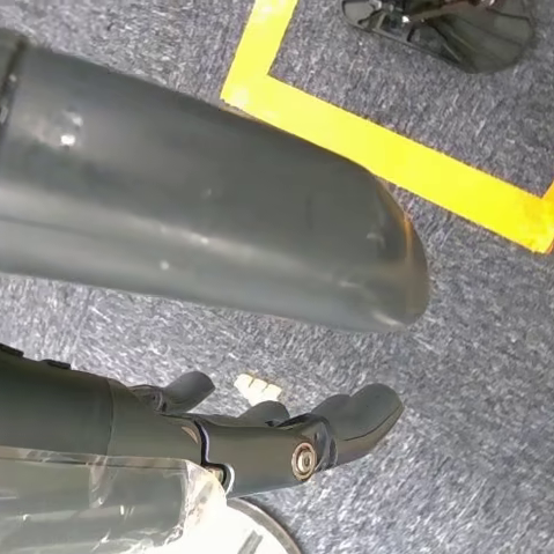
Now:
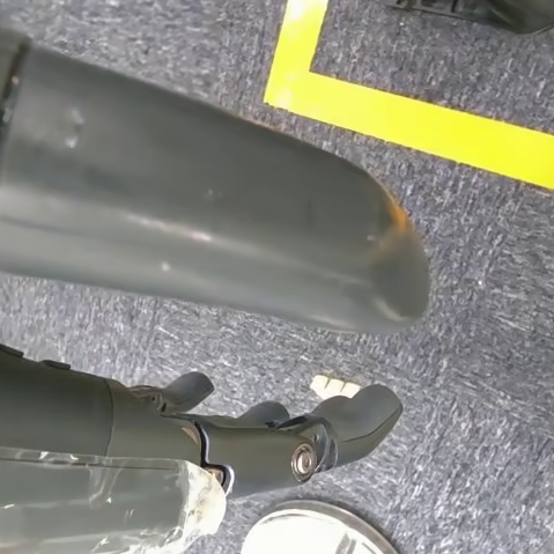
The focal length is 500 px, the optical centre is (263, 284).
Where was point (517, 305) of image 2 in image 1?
[435, 330]
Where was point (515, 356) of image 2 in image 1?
[427, 377]
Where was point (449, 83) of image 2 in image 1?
[398, 109]
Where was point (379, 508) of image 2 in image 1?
[287, 506]
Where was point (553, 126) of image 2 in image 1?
[487, 165]
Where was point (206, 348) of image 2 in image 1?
[137, 335]
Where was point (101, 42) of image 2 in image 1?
[63, 10]
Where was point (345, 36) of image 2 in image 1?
[306, 46]
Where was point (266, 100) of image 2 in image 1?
[223, 96]
